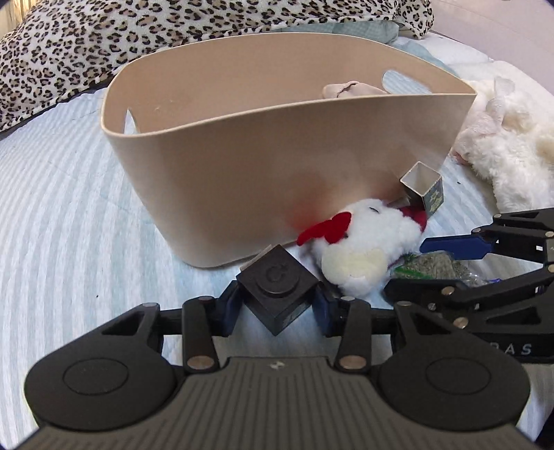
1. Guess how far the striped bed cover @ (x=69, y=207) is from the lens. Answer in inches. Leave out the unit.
8
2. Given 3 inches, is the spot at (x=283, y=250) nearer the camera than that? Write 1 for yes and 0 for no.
0
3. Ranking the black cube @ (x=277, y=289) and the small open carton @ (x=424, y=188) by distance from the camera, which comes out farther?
small open carton
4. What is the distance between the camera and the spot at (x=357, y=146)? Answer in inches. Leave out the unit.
5
